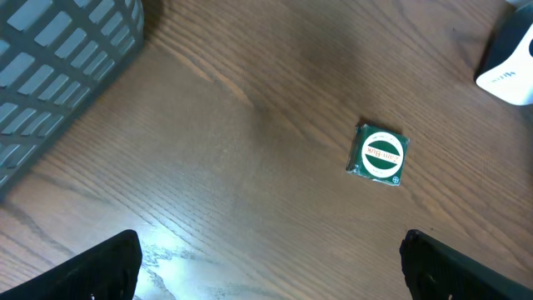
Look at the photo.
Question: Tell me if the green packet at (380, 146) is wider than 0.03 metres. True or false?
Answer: true

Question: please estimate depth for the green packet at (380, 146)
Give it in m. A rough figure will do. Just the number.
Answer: 0.33

